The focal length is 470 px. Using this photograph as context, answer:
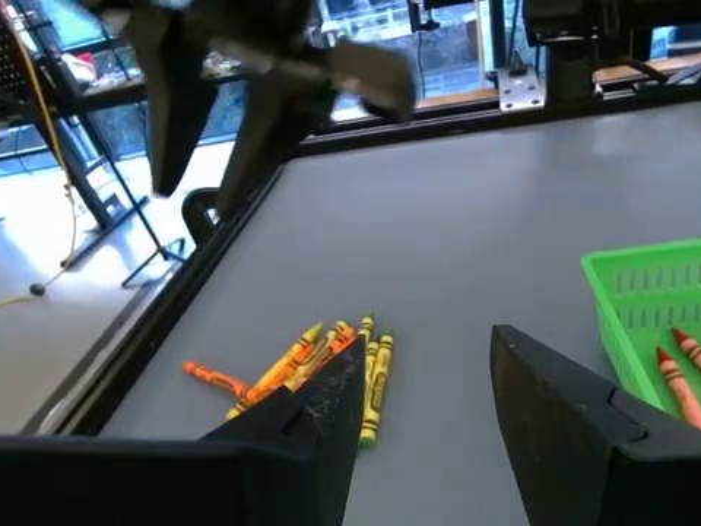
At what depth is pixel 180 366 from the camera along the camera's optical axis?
34.9 cm

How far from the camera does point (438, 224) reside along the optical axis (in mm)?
424

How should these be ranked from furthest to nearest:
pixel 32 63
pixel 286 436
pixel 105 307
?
pixel 105 307 > pixel 32 63 > pixel 286 436

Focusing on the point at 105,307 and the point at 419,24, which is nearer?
the point at 419,24

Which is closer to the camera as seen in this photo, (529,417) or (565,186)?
(529,417)

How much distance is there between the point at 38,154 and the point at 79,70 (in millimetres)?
1690

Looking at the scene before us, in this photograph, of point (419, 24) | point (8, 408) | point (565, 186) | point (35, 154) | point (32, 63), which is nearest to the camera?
point (565, 186)

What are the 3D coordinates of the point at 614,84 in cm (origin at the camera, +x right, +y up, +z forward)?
(31.4, 21.3, 54.6)

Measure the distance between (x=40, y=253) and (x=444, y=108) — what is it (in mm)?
2874

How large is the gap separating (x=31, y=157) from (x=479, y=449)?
4058 millimetres

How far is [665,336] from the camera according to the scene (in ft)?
0.848

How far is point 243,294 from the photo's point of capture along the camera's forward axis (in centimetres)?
40.8

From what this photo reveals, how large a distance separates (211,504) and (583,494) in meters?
0.051

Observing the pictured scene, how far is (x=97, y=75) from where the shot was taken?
7.468 ft

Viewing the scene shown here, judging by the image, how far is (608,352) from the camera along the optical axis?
0.261 meters

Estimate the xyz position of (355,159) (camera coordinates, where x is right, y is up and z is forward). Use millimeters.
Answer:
(7, 128, 589)

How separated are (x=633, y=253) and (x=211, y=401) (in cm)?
27.0

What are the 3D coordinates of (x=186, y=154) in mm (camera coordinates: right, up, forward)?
(-87, 58, 255)

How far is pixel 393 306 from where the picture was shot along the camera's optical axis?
1.142 ft

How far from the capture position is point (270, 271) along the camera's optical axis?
0.428m

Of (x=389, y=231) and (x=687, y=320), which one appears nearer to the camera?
(x=687, y=320)

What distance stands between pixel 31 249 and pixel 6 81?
1.250 m

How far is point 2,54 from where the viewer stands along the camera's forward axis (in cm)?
185.8
